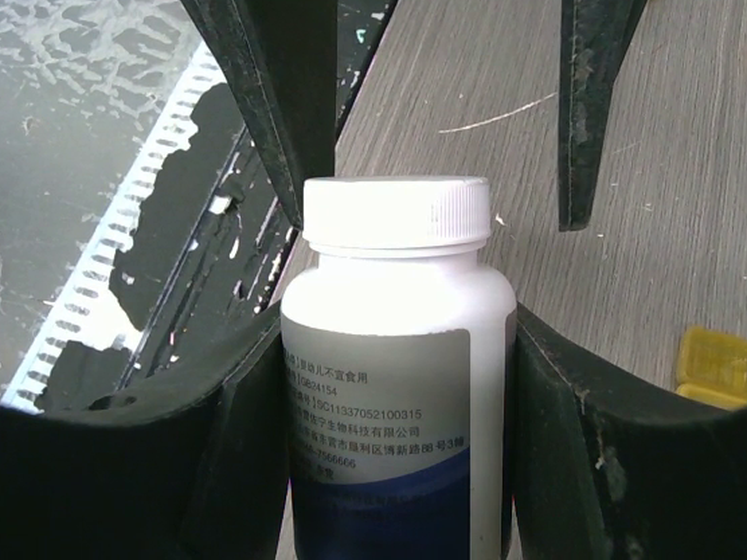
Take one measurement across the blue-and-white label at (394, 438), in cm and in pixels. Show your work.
True size ~ 3.6 cm
Edge pixels: (292, 438), (469, 438)
Size in the image = 469 - 292 = 177 px
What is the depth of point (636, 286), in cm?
28.8
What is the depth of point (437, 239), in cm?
9.4
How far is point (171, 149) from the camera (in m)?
0.354
